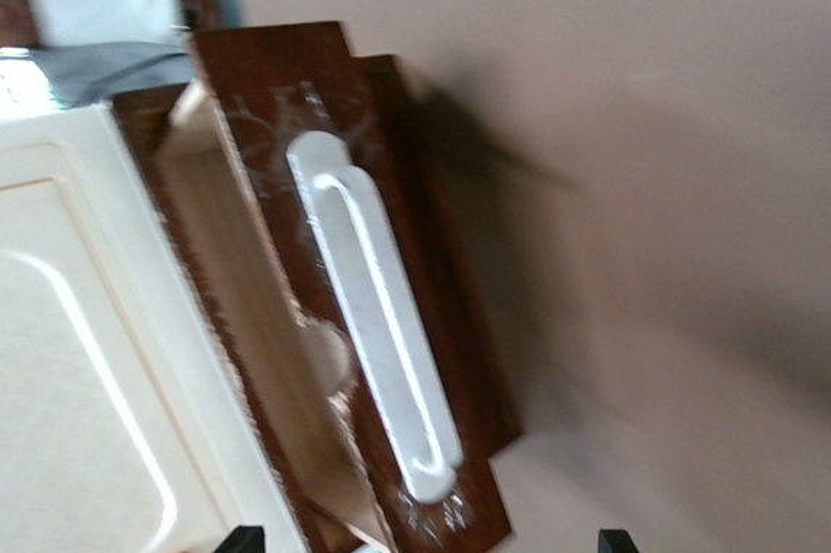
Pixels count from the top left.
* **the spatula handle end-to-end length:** not in view
* **estimated width of the silvery bar handle:** 3.7 cm
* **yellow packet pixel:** not found
